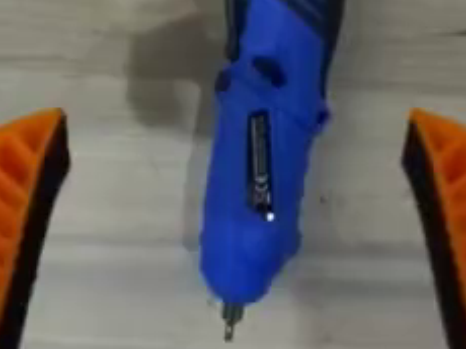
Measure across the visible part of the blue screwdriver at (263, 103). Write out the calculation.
Actual size ≈ 5.3 cm
Edge pixels: (215, 97), (328, 112)
Size in the image = √((328 − 215)² + (112 − 97)²) = 114 px
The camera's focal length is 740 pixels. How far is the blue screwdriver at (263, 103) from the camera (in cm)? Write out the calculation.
Distance from the camera = focal length × actual size / size in the image = 740 × 5.3 / 114 = 34.4 cm
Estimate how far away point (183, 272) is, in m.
0.392
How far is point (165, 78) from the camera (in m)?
0.374
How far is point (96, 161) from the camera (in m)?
0.381
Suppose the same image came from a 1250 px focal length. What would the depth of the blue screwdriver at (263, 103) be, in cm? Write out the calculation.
Distance from the camera = focal length × actual size / size in the image = 1250 × 5.3 / 114 = 58.1 cm
